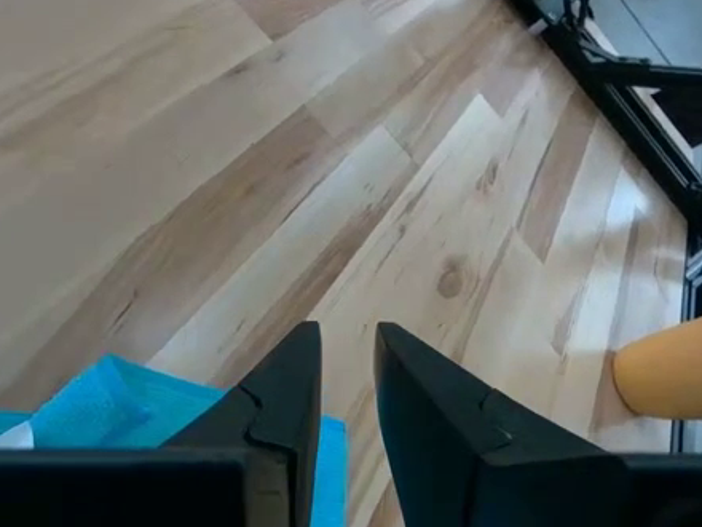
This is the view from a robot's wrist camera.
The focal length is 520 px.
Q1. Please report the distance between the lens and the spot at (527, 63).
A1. Approx. 22.9 inches.

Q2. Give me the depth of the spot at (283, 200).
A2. Approx. 11.8 inches.

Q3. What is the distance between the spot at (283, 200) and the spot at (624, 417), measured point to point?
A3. Approx. 13.0 inches.

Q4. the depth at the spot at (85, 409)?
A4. Approx. 7.1 inches.

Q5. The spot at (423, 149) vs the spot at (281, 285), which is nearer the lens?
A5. The spot at (281, 285).

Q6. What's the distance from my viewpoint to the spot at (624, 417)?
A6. Approx. 17.0 inches.

